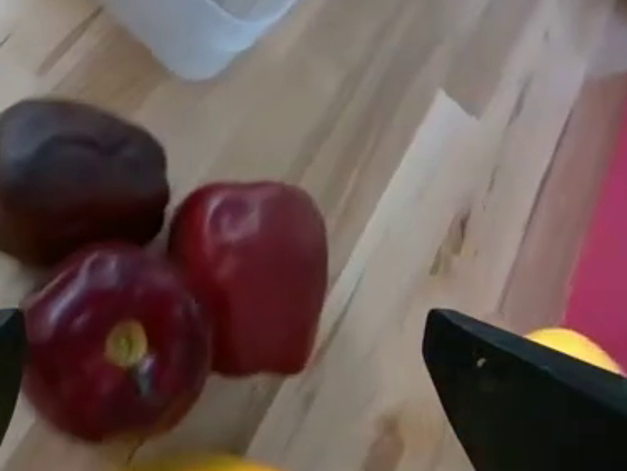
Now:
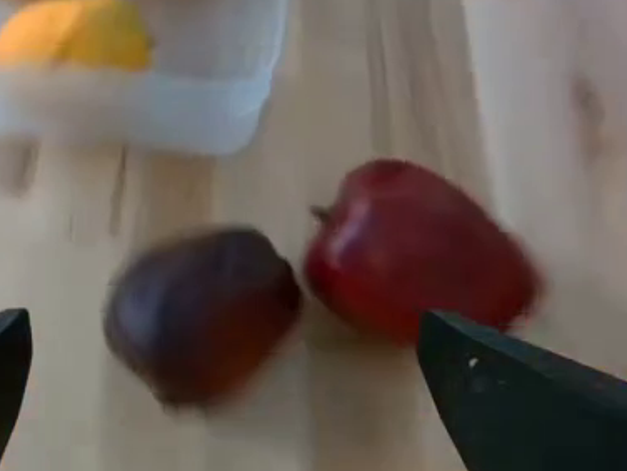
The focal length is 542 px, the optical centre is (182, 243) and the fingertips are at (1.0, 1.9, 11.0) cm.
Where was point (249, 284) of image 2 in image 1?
[130, 184]
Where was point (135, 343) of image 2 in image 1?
[1, 165]
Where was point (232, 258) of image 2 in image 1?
[130, 152]
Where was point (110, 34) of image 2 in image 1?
out of view
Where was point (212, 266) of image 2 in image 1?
[109, 147]
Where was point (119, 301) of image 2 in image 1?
[10, 121]
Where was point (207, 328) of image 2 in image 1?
[71, 192]
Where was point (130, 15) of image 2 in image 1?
out of view
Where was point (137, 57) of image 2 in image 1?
out of view
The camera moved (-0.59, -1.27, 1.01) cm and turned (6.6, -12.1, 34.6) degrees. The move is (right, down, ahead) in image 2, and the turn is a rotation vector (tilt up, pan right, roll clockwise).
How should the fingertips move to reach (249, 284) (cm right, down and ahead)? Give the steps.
In image 1: (130, 184)
Lens distortion: small
Corrected for the turn = (130, 184) rotated by (-6.6, 12.1, -34.6) degrees = (232, 249)
Parallax in y = 249 - 284 = -35 px
Pixels from centre = 249 - 243 = 6 px
Depth = (focal length * move down - pixels from centre * move ahead) / parallax = (542 * (-1.27) - 6 * 1.01) / (-35) = (-688.34 - 6.06) / (-35) = -694.4 / (-35) = 19.8 cm
Right of the camera = (x - centre x) * depth / focal length = (249 - 182) * 19.8 / 542 = 2.4 cm
Down from the camera = (y - centre y) * depth / focal length = (284 - 243) * 19.8 / 542 = 1.5 cm
From the fingertips = (right, down, depth) - fingertips = (2.4, 1.5, 19.8) - (1.0, 1.9, 11.0) = (1.4, -0.4, 8.8) cm
Is that point where the fingertips would close? no
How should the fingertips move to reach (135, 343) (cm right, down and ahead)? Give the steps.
In image 1: (1, 165)
Lens distortion: small
Corrected for the turn = (1, 165) rotated by (-6.6, 12.1, -34.6) degrees = (122, 305)
Parallax in y = 305 - 343 = -38 px
Pixels from centre = 305 - 243 = 62 px
Depth = (focal length * move down - pixels from centre * move ahead) / parallax = (542 * (-1.27) - 62 * 1.01) / (-38) = (-688.34 - 62.62) / (-38) = -750.96 / (-38) = 19.8 cm
Right of the camera = (x - centre x) * depth / focal length = (135 - 182) * 19.8 / 542 = -1.7 cm
Down from the camera = (y - centre y) * depth / focal length = (343 - 243) * 19.8 / 542 = 3.7 cm
From the fingertips = (right, down, depth) - fingertips = (-1.7, 3.7, 19.8) - (1.0, 1.9, 11.0) = (-2.7, 1.8, 8.8) cm
Is that point where the fingertips would close? no
